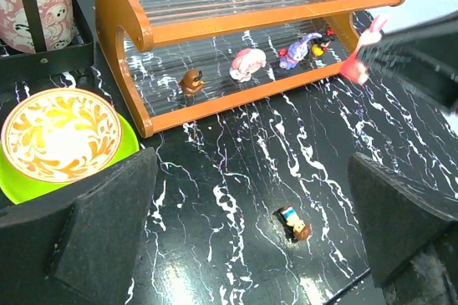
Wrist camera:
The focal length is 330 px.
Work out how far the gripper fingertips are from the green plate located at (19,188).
Approx. 33.8 centimeters
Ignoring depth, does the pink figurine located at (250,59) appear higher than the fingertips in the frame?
Yes
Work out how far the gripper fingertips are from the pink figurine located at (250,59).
Approx. 35.6 centimeters
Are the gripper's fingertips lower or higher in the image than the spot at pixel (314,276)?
Higher
